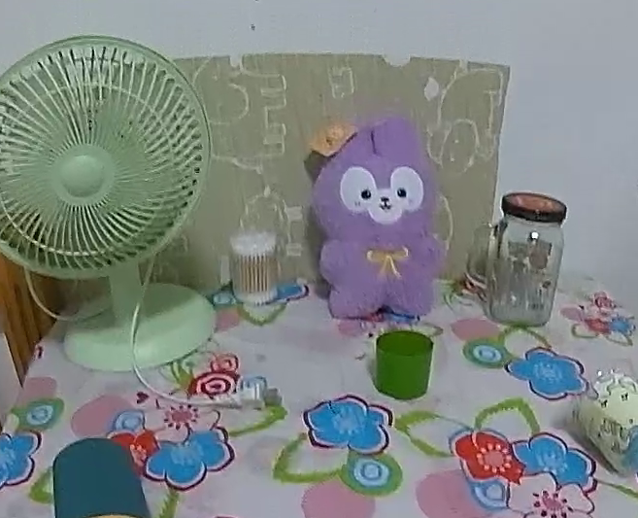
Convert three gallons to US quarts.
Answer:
12 quarts
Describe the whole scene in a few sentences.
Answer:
A floral cloth with blue, red and pink flowers covers a surface set against a pale wall, with a patterned beige panel standing at the back. A pale green fan is on the left, a purple plush toy and a container of cotton swabs are in front of the panel, and a lidded glass jar is on the right. Closer to the camera are a green cup-like object, a dark teal object and a partly visible pale patterned item.
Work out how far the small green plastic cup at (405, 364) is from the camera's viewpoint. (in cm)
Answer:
51.4 centimeters
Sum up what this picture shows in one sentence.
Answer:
A fan, a plush toy, a glass jar and several other small items sit on a surface covered with a colorful floral cloth.
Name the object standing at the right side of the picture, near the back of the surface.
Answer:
It is a clear glass jar with a handle and a dark lid.
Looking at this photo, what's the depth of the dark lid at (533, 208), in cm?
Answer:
61.3 centimeters
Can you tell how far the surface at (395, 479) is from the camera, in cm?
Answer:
42.9 centimeters
